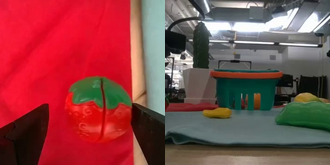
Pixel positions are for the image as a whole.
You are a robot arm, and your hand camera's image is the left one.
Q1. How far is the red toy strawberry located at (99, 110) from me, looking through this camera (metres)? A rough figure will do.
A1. 0.08 m.

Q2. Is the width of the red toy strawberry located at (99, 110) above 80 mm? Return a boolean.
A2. False

